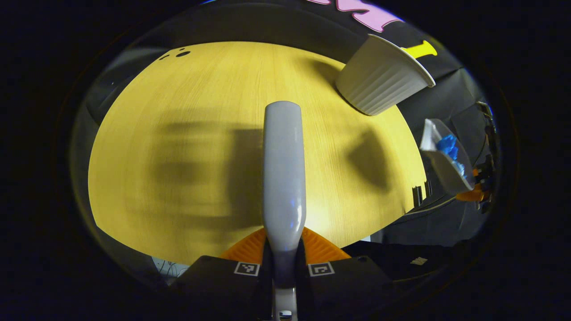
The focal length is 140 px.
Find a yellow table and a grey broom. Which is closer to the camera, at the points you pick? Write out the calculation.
Yellow table: at (187, 89), depth ≈ 19.2 cm
Grey broom: at (284, 174), depth ≈ 11.1 cm
Compare the depths: 11.1 < 19.2
Closer to the camera: grey broom
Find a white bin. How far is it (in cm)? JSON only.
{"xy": [378, 84], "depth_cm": 21.6}
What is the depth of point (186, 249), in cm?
12.1
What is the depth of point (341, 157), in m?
0.241
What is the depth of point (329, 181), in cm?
21.6
